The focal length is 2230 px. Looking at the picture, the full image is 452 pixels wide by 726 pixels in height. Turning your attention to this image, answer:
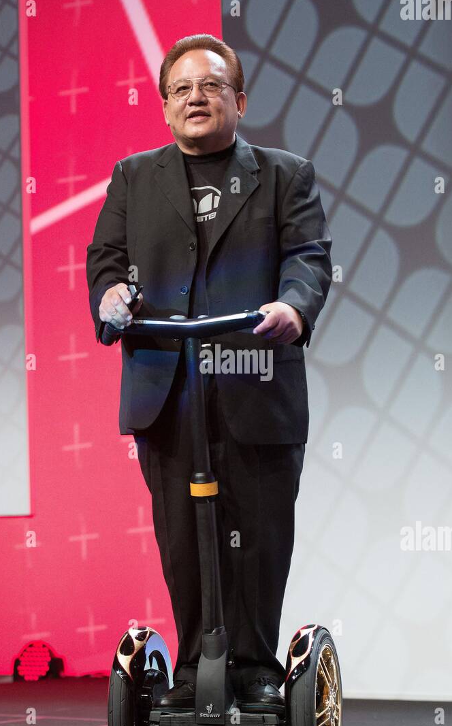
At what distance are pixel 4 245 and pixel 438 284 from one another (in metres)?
2.28

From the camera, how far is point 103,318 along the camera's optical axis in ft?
15.8

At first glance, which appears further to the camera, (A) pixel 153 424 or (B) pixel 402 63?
(B) pixel 402 63

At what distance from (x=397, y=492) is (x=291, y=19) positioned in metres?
1.86

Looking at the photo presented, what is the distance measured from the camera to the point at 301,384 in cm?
524

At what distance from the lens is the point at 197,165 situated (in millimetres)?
5316

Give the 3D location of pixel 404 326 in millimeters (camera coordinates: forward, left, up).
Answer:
(8109, -647, 134)

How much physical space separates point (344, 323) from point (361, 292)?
134 mm

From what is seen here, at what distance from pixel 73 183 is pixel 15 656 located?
194 centimetres

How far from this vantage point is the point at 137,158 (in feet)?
17.7

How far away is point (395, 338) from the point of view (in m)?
8.12

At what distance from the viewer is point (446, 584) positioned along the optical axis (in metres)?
7.88

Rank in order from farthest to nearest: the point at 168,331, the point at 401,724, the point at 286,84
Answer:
1. the point at 286,84
2. the point at 401,724
3. the point at 168,331

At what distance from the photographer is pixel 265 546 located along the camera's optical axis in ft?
16.7

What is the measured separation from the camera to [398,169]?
8172 mm

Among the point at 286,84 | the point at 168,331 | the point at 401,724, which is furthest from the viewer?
the point at 286,84

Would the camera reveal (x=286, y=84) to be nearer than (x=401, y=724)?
No

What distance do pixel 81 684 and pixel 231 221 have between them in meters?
3.87

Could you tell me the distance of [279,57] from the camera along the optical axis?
848 cm

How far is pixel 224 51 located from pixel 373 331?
305cm

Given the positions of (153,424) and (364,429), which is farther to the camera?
(364,429)

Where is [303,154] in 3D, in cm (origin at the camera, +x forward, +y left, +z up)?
(837, -29, 78)

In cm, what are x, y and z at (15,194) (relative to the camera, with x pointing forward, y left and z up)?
(948, 89, 71)
